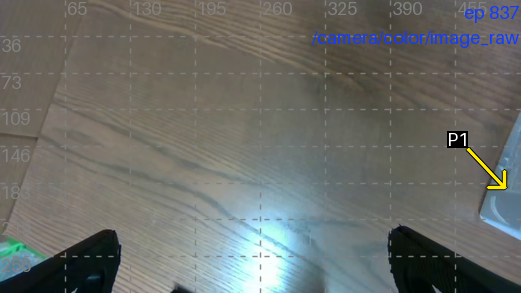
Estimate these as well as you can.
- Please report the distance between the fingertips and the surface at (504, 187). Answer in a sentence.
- The surface at (504, 187) sits 0.403 m from the gripper's fingertips.
